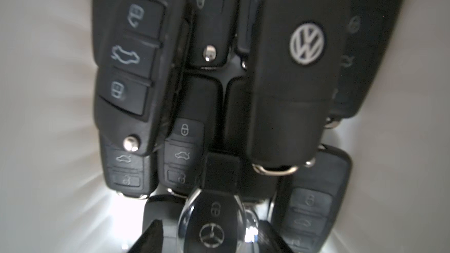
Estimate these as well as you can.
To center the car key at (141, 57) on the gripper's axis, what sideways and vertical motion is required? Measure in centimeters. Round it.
3 to the left; 8 up
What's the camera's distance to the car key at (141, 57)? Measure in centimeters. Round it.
6
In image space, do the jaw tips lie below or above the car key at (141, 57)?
below
